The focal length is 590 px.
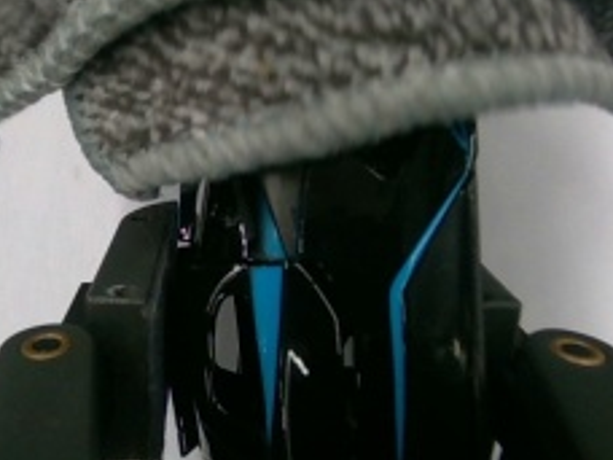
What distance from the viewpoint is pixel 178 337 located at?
0.077 meters

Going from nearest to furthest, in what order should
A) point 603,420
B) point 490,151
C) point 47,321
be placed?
point 603,420
point 47,321
point 490,151

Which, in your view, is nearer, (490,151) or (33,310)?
(33,310)

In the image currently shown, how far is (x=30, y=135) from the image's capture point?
0.490ft

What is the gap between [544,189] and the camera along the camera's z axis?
16.2 cm

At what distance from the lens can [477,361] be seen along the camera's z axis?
0.069 m

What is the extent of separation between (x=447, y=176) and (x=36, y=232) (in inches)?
4.44

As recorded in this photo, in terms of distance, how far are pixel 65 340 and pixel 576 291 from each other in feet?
0.421

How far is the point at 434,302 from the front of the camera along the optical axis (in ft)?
0.222

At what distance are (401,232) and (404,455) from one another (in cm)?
2.5

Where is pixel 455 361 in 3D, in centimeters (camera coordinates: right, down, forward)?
(1.6, 1.4, 6.8)

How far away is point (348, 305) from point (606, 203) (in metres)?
0.119

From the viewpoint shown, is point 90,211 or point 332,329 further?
point 90,211

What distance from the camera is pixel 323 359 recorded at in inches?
2.73

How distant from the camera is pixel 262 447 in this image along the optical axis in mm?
71

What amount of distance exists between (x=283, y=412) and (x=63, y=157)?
10.8 cm

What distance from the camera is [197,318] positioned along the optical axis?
0.076 m

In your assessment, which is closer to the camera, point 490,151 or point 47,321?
point 47,321

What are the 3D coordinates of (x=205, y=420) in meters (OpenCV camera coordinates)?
(-0.013, 0.024, 0.074)

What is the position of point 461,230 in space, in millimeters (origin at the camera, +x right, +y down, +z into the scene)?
(17, 0, 68)

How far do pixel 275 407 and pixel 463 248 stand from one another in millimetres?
28

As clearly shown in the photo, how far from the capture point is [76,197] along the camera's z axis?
5.73 inches

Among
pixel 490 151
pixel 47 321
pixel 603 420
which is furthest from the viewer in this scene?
pixel 490 151
